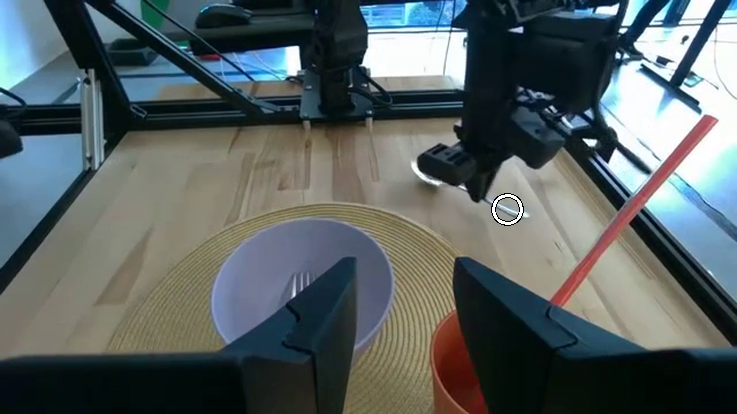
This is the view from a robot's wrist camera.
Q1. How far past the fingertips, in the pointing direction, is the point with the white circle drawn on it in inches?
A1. roughly 13.9 in

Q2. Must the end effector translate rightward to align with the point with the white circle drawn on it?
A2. yep

